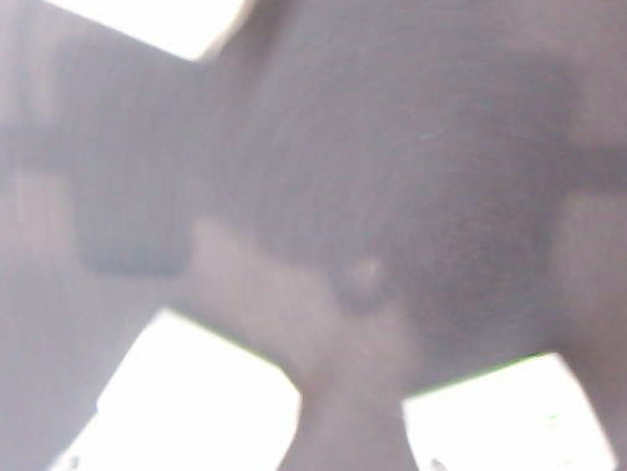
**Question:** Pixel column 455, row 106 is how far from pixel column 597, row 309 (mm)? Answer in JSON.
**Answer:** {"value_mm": 75}

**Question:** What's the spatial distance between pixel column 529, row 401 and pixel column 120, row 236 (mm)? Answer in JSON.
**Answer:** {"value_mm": 129}

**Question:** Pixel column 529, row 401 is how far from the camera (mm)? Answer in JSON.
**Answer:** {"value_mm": 159}

